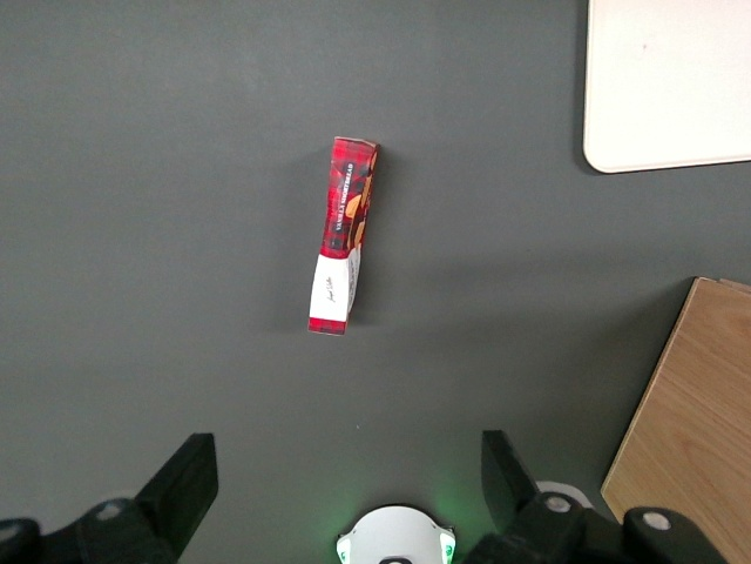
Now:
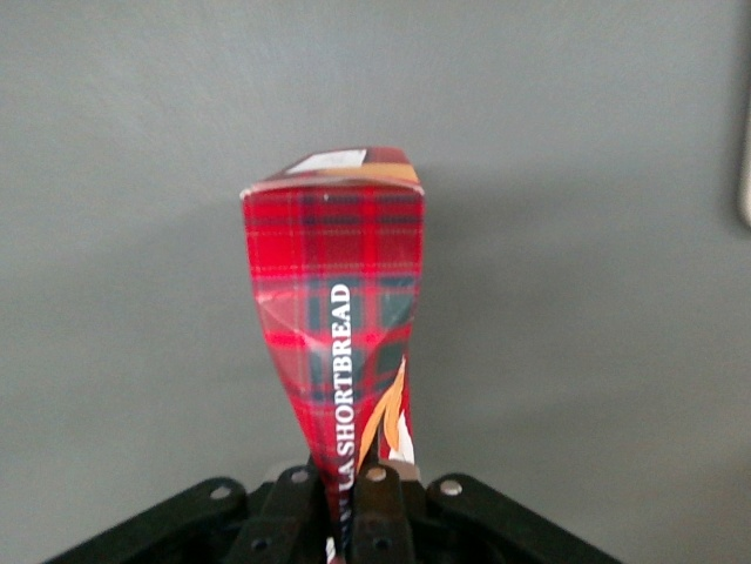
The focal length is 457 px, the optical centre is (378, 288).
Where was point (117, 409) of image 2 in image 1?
[219, 244]
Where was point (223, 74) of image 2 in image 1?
[295, 59]
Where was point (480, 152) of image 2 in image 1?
[430, 108]
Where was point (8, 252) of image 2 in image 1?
[177, 147]
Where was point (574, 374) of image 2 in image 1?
[485, 249]
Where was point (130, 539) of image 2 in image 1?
on the gripper
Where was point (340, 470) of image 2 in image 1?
moved
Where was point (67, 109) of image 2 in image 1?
[216, 73]
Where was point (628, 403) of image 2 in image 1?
[520, 273]
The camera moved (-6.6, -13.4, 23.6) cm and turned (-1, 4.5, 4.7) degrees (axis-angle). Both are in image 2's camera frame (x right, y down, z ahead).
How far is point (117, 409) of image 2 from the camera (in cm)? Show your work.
Same point in image 1: (219, 244)
Lens distortion: small
Without the rotation = (219, 244) rotated by (1, -4.5, -4.7) degrees = (174, 250)
Parallax in y = 250 - 409 = -159 px
Pixels from centre = 250 - 288 = -38 px
Depth = (focal length * move down - pixels from centre * move ahead) / parallax = (457 * (-13.4) - (-38) * 23.6) / (-159) = (-6123.8 - (-896.8)) / (-159) = -5227 / (-159) = 32.9 cm
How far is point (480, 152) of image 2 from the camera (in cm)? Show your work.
Same point in image 1: (430, 108)
Lens distortion: small
Without the rotation = (430, 108) rotated by (1, -4.5, -4.7) degrees = (379, 97)
Parallax in x = 379 - 480 = -101 px
Pixels from centre = 379 - 378 = 1 px
Depth = (focal length * move right - pixels from centre * move ahead) / parallax = (457 * (-6.6) - 1 * 23.6) / (-101) = (-3016.2 - 23.6) / (-101) = -3039.8 / (-101) = 30.1 cm
